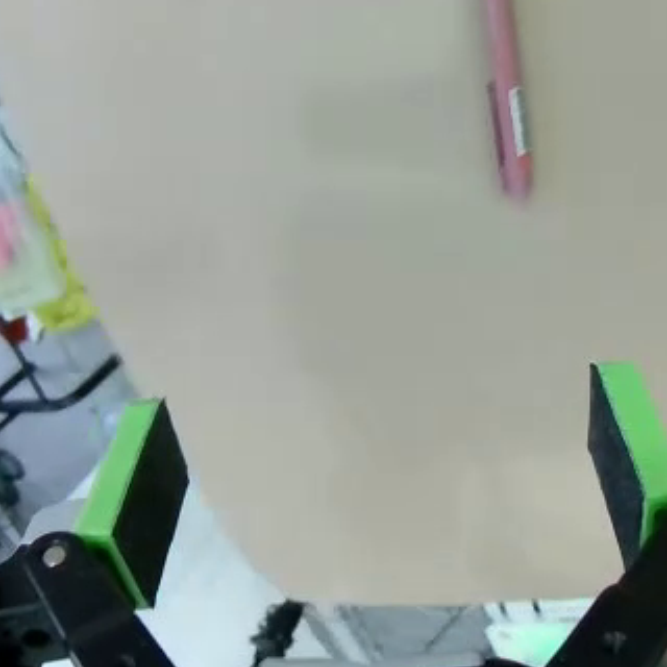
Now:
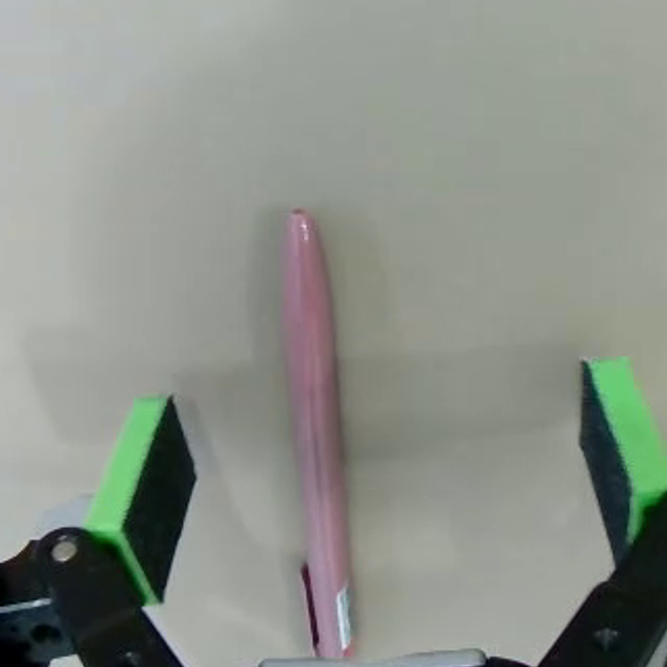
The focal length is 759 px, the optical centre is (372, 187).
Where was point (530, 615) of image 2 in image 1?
[658, 131]
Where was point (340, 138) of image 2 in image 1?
out of view
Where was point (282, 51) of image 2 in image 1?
out of view
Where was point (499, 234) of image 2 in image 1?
out of view
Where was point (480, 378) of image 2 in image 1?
out of view
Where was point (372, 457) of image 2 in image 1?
out of view
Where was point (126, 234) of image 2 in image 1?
out of view
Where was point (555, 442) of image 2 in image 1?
out of view
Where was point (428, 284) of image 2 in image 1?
out of view
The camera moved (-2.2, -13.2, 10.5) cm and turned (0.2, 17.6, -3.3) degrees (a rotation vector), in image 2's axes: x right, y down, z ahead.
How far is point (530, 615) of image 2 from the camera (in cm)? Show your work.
In image 1: (658, 131)
Lens distortion: too large to triangulate
Estimated depth: about 18.0 cm
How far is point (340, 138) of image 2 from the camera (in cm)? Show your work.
In image 1: out of view, so can't triangulate
Estimated depth: about 13.5 cm
